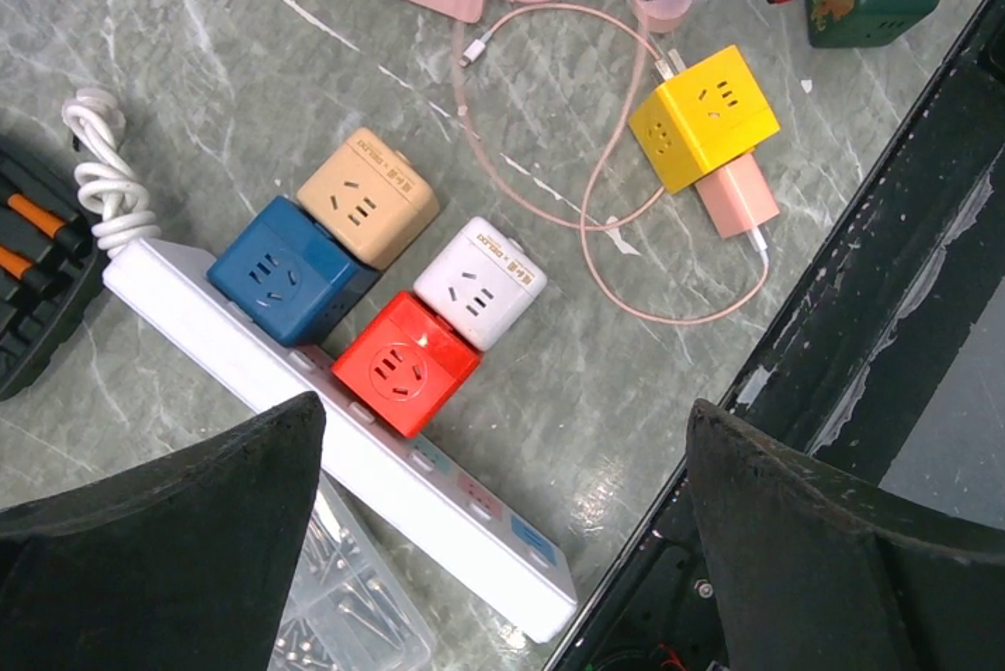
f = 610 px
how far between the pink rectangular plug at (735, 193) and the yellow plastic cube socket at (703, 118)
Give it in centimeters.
4.9

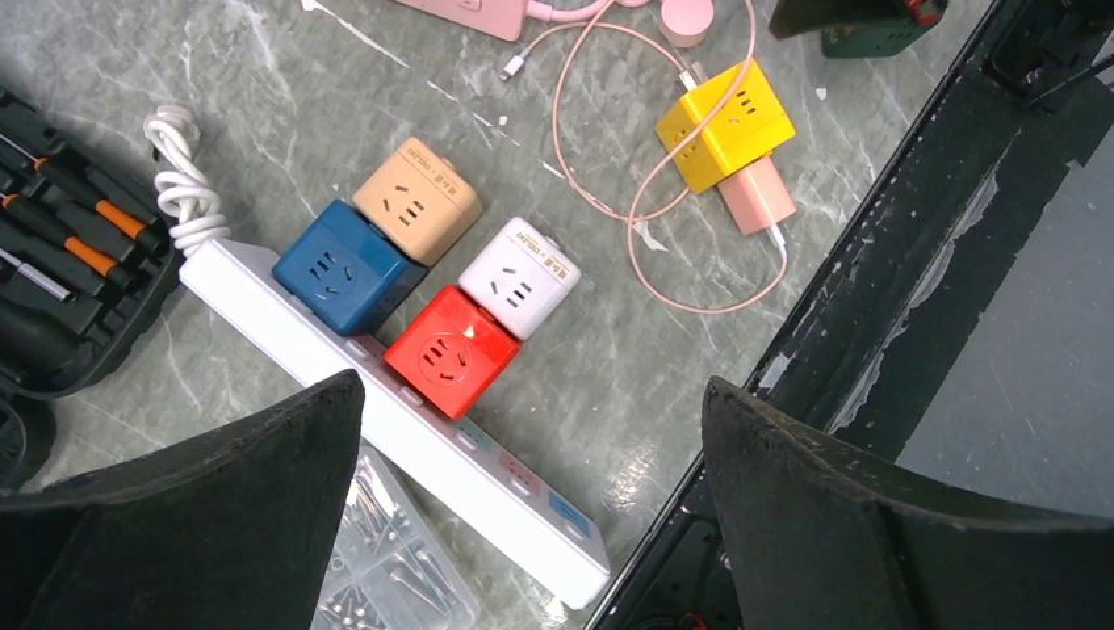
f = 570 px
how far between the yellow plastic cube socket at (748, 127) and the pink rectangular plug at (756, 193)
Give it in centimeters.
4.2

